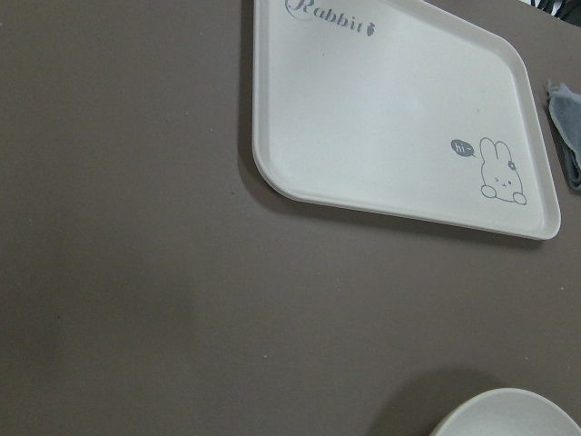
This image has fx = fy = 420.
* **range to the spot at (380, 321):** 28.5 centimetres
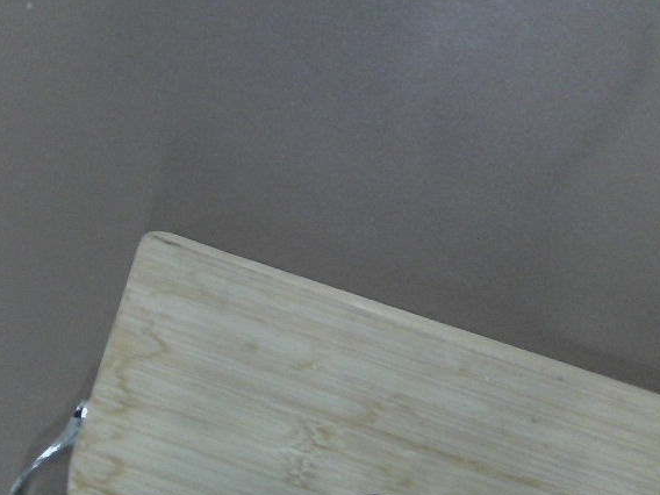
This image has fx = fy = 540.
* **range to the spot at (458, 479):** 17.1 centimetres
